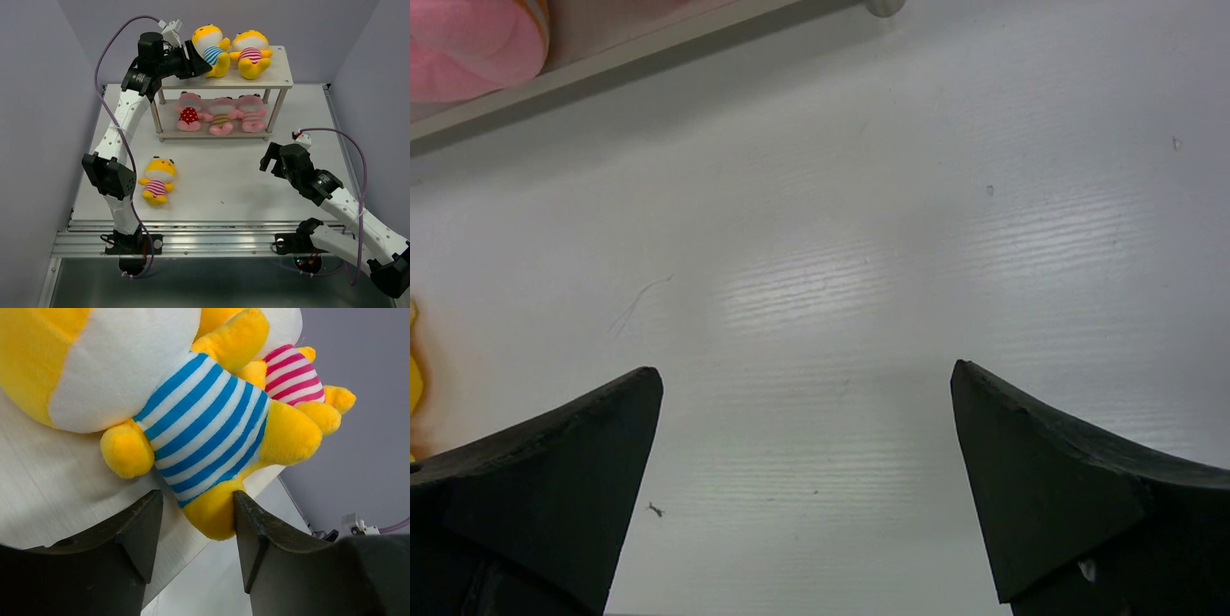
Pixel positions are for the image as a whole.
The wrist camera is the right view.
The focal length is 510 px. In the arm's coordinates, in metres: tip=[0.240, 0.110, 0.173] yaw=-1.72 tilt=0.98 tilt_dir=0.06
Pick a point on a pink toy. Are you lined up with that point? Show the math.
Pink toy: pixel (474, 41)
Going straight down, the gripper lands at: (893, 361)
Gap right in the image ≈ -0.161 m
Gap up in the image ≈ 0.147 m
Image right, in the arm's axes = (cos(yaw), sin(yaw)) = (cos(-1.72), sin(-1.72)) = (-0.149, -0.989)
Image up, in the arm's axes = (-sin(yaw), cos(yaw)) = (0.989, -0.149)
Move = gap right × image right + gap up × image up = -0.161 × (-0.149, -0.989) + 0.147 × (0.989, -0.149) = (0.169, 0.137) m
New position = tip + move = (0.240, 0.110) + (0.169, 0.137) = (0.409, 0.247) m
Distance to move = √(0.169² + 0.137²) = 0.218 m
Lined up (within 0.02 m)? 0.218 ≥ 0.02, so no
